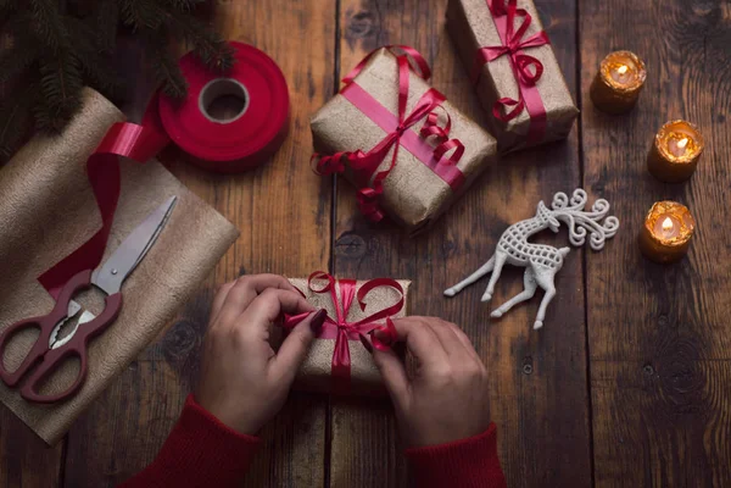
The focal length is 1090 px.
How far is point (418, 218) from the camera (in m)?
1.019
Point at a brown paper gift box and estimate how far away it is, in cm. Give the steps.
Pixel: (408, 173)
Edge pixels: (335, 95), (459, 193)
Span in the image = √((459 - 335)² + (193 - 95)²) = 158 px
Physical span ≈ 14.9 cm
Distance = focal length × physical span / span in the image = 1090 × 14.9 / 158 = 102.8 cm
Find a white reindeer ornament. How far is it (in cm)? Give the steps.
Pixel: (542, 253)
Edge pixels: (447, 295), (606, 200)
Span in the image = √((606 - 447)² + (295 - 200)²) = 185 px
Physical span ≈ 17.7 cm
Distance = focal length × physical span / span in the image = 1090 × 17.7 / 185 = 104.3 cm
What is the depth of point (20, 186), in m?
1.022
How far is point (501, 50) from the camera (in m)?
1.042
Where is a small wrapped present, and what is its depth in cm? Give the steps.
Pixel: (399, 139)
Edge pixels: (345, 78), (455, 198)
Span in the image = √((455 - 345)² + (198 - 78)²) = 163 px
Physical span ≈ 15.3 cm
Distance = focal length × physical span / span in the image = 1090 × 15.3 / 163 = 102.3 cm
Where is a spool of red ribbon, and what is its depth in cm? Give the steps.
Pixel: (189, 136)
Edge pixels: (40, 277), (279, 70)
Span in the image = √((279 - 40)² + (277 - 70)²) = 316 px
Physical span ≈ 30.8 cm
Distance = focal length × physical span / span in the image = 1090 × 30.8 / 316 = 106.2 cm
